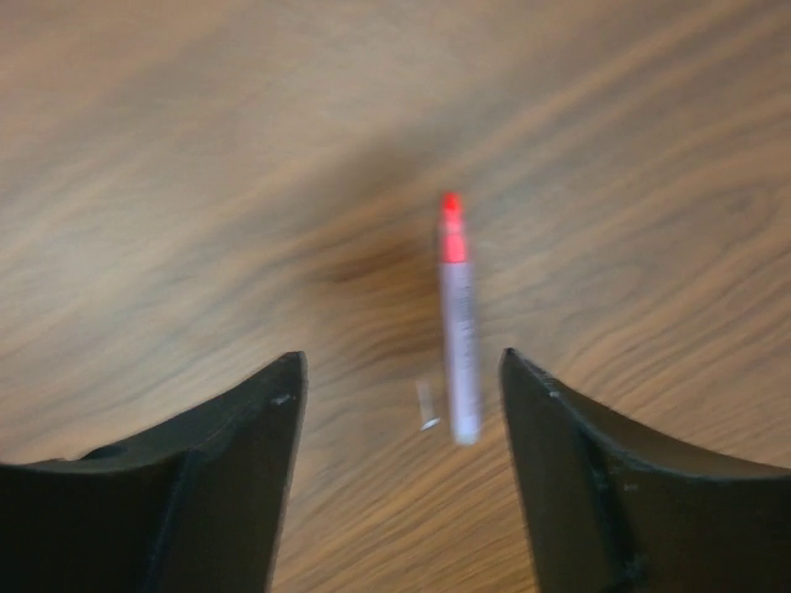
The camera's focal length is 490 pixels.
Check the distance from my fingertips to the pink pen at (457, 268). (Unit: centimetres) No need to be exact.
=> Close to 5 cm.
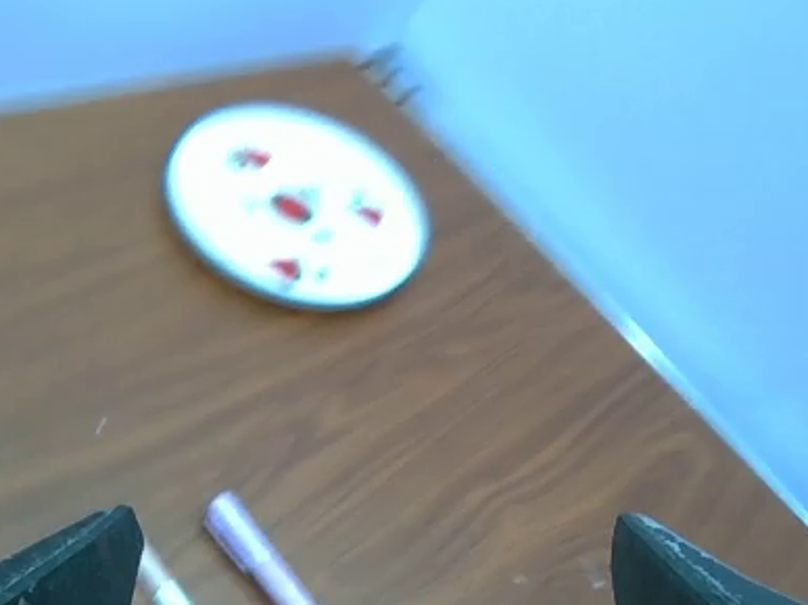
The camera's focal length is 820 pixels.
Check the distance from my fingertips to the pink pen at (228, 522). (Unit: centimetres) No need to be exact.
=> Close to 33 cm.
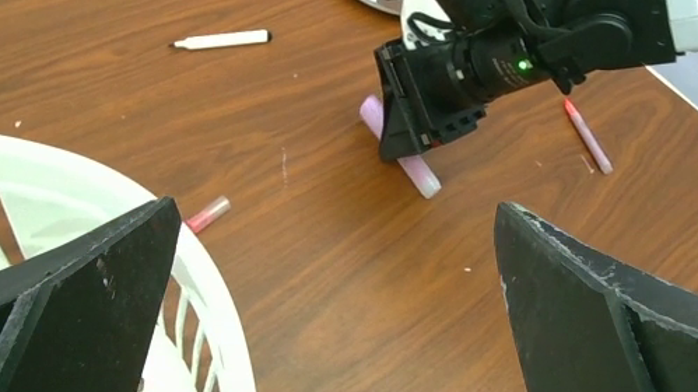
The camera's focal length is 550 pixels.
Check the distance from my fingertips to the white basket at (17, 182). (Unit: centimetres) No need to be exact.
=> Close to 25 cm.
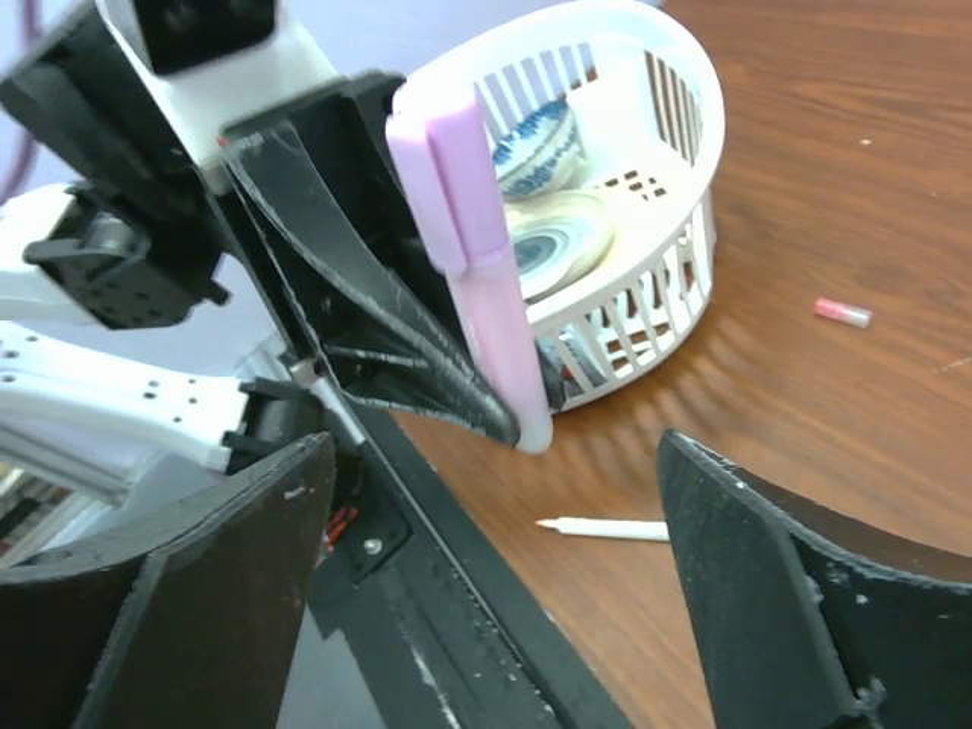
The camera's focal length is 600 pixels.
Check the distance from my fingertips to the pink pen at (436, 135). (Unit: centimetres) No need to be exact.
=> Close to 7 cm.
